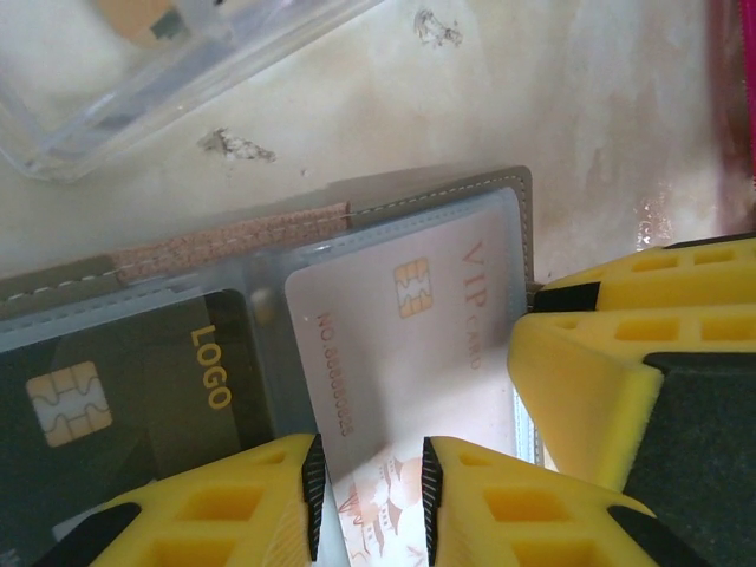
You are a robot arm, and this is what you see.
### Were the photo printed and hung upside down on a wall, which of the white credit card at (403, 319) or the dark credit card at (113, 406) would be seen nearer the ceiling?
the dark credit card

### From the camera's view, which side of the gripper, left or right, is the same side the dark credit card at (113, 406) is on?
left

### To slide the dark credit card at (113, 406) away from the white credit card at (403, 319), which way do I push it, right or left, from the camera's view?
left

